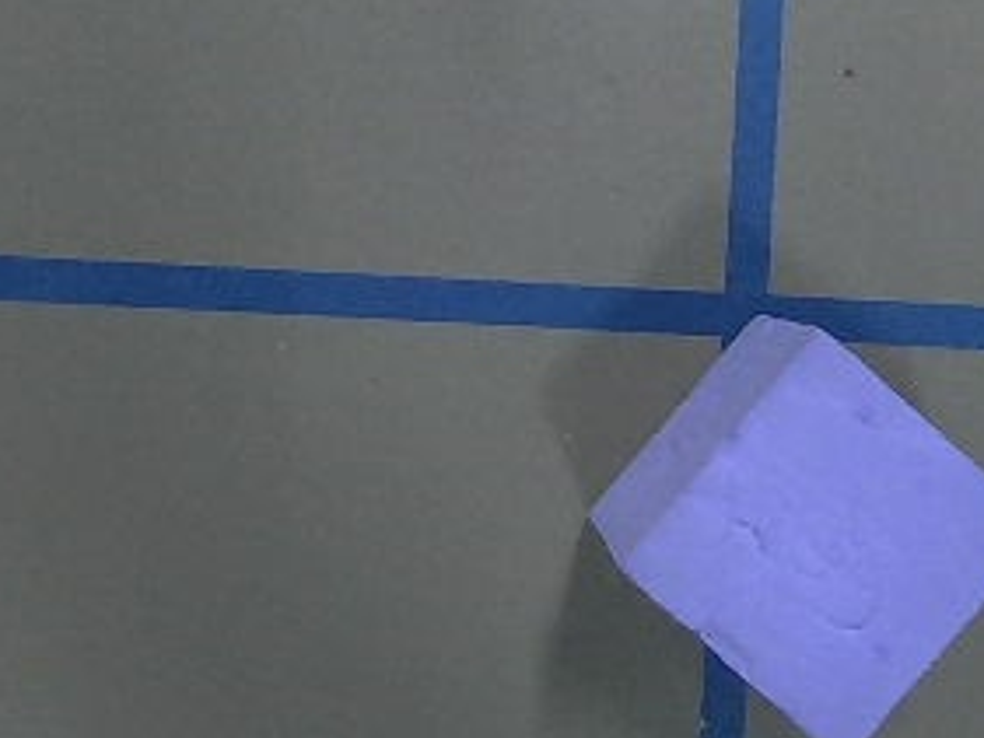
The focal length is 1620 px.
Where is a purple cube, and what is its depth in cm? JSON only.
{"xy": [800, 515], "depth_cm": 30.8}
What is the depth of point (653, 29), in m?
0.37
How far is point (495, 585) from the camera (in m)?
0.36
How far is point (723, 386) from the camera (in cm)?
34.0
